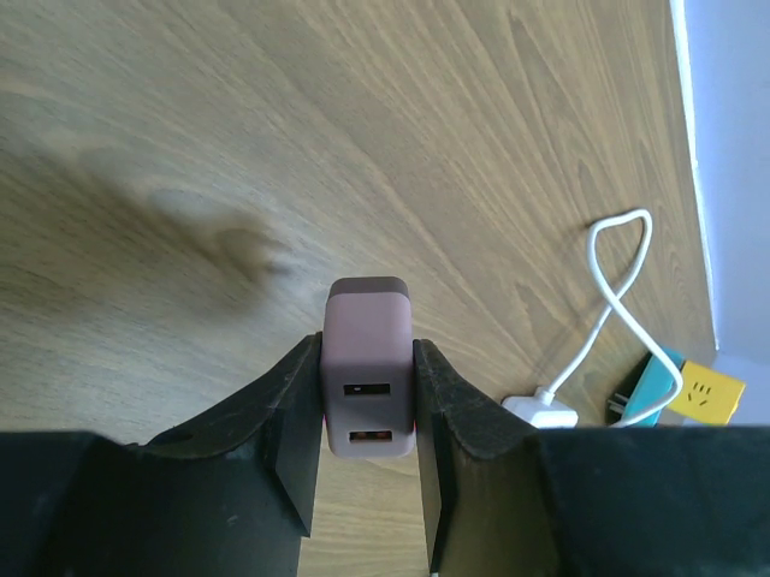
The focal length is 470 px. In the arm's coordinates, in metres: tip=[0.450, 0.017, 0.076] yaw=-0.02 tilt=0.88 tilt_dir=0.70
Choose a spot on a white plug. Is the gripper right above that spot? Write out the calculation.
White plug: pixel (542, 409)
Spot straight below the gripper: (276, 298)
Error right in the picture: about 0.203 m
Error up in the picture: about -0.138 m
Picture right, in the arm's axes = (cos(yaw), sin(yaw)) = (cos(-0.02), sin(-0.02)) = (1.000, -0.020)
Picture up, in the arm's axes = (-sin(yaw), cos(yaw)) = (0.020, 1.000)
Move = error right * picture right + error up * picture up = 0.203 * (1.000, -0.020) + (-0.138) * (0.020, 1.000) = (0.200, -0.142) m
Goal = tip + move = (0.450, 0.017) + (0.200, -0.142) = (0.650, -0.125) m
Distance to move = sqrt(0.200^2 + (-0.142)^2) = 0.245 m
Lined up (within 0.02 m)? 0.245 >= 0.02, so no
